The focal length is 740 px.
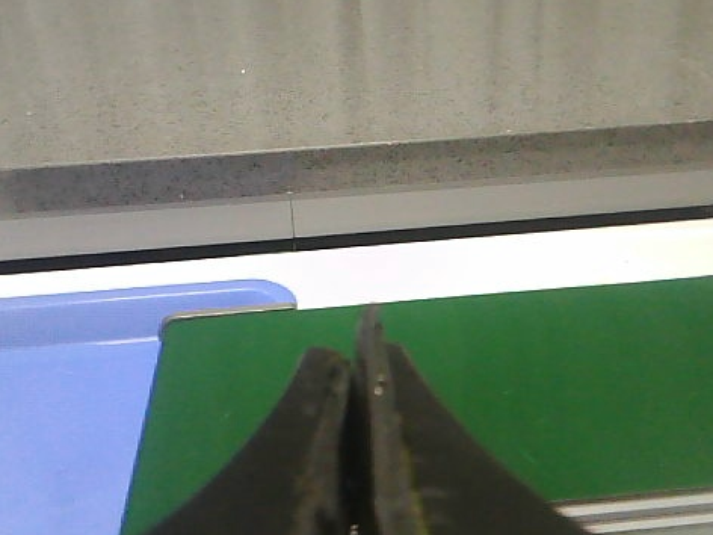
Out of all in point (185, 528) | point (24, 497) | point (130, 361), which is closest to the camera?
point (185, 528)

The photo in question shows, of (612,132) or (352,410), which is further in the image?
(612,132)

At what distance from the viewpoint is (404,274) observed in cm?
58.0

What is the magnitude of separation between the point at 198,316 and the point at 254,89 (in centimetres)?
31.1

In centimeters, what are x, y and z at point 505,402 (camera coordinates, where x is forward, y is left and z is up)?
(37.1, -7.3, -6.6)

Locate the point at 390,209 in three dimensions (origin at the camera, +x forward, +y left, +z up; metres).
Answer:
(0.604, -0.028, 0.047)

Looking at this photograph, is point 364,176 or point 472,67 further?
point 472,67

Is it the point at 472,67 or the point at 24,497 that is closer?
the point at 24,497

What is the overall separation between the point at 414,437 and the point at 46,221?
1.816 feet

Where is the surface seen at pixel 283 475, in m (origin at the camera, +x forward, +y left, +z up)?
(0.076, 0.007, -0.021)

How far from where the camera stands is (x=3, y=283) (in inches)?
23.00

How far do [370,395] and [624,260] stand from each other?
0.532 metres

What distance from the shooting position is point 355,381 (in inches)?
3.96

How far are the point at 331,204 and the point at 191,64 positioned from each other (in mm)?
257

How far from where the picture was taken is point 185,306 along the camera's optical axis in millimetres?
515

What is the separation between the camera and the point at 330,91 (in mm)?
667

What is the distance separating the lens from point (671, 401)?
0.368 m

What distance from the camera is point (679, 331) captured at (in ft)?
1.345

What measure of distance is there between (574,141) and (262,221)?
256 millimetres

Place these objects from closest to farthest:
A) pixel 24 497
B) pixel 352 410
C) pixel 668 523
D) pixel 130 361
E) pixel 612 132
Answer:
pixel 352 410
pixel 668 523
pixel 24 497
pixel 130 361
pixel 612 132

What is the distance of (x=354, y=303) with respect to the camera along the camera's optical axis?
553mm

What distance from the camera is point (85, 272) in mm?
594

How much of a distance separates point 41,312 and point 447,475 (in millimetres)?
484
